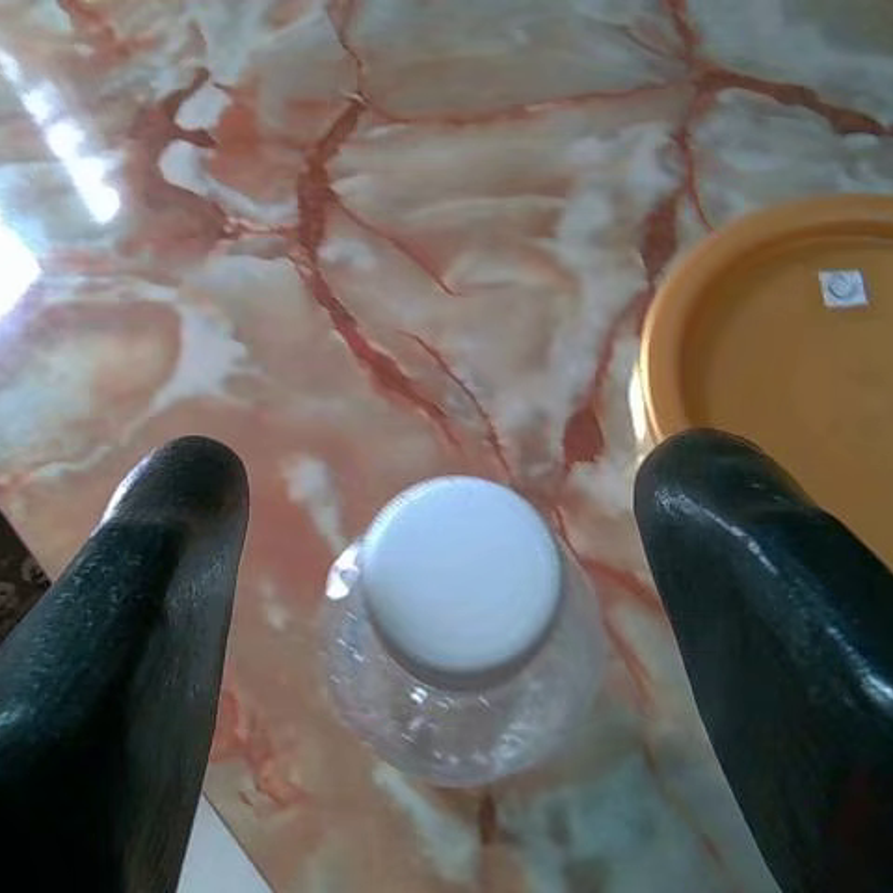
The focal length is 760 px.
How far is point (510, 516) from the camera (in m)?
0.11
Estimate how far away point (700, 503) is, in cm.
8.5
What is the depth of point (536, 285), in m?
0.29
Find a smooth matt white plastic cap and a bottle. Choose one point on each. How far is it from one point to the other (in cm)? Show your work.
Smooth matt white plastic cap: at (458, 559), depth ≈ 10.8 cm
Bottle: at (467, 642), depth ≈ 10.3 cm
Gap in the image plane ≈ 1.1 cm
Depth gap = 10.8 − 10.3 = 0.5 cm
Straight-line distance = √(gap in the image plane² + depth gap²) = √(1.1² + 0.5²) = 1.2 cm
